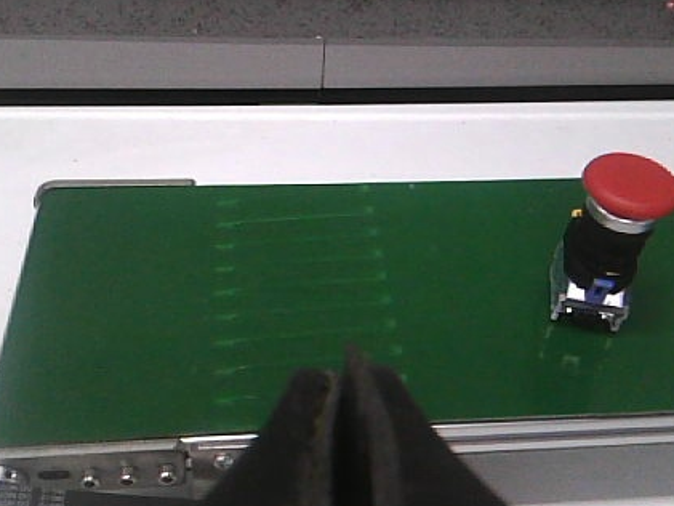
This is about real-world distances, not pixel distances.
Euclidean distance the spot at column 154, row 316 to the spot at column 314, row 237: 3.5 inches.
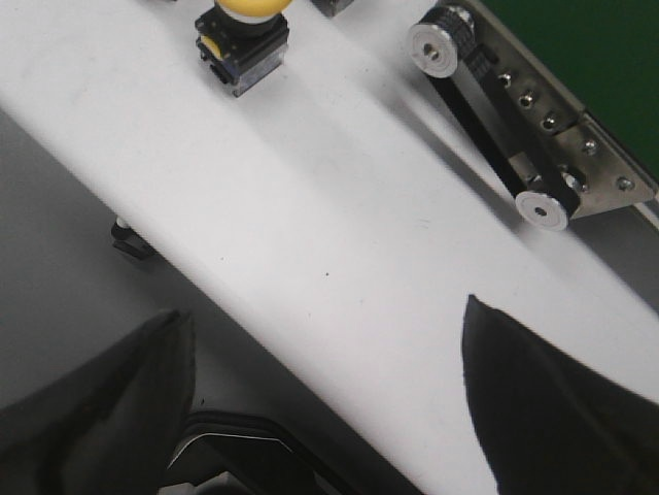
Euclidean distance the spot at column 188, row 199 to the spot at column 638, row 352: 10.4 inches.
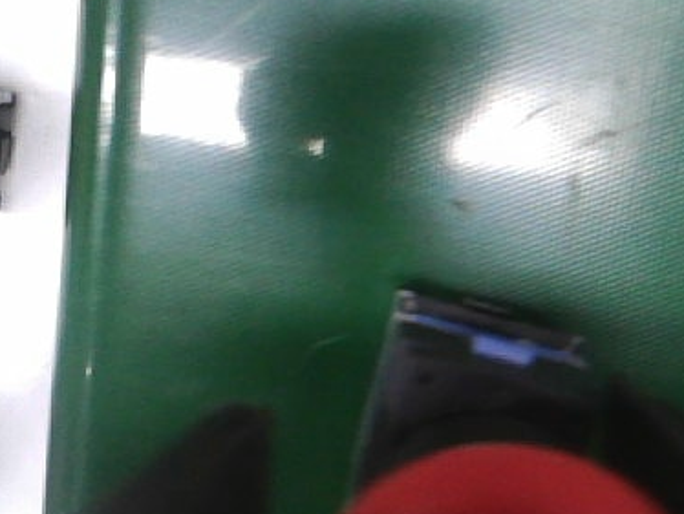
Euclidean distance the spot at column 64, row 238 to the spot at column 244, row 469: 2.7 inches.
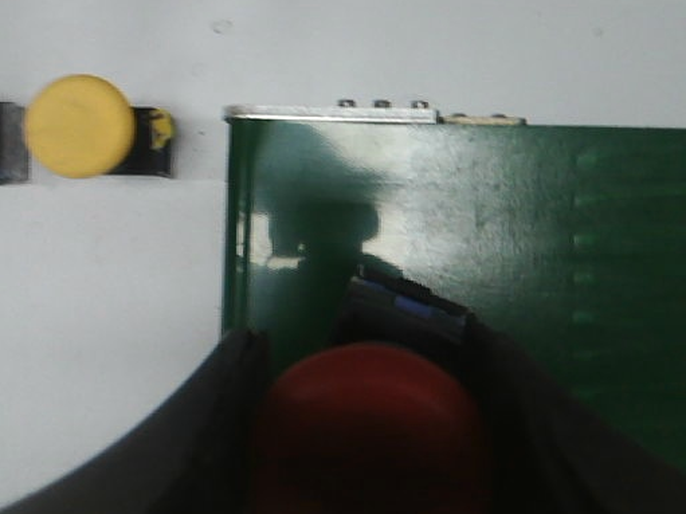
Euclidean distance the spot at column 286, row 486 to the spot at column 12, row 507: 1.7 inches.
